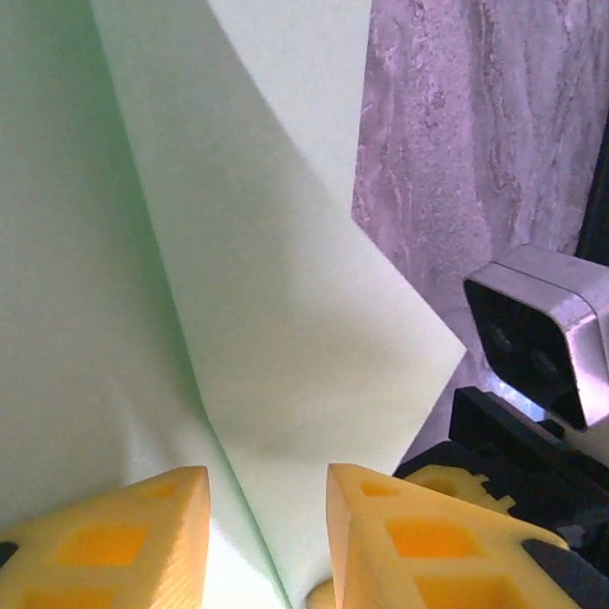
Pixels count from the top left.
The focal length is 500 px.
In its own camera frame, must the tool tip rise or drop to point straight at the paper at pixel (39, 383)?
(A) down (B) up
B
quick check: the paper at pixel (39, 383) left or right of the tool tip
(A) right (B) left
B
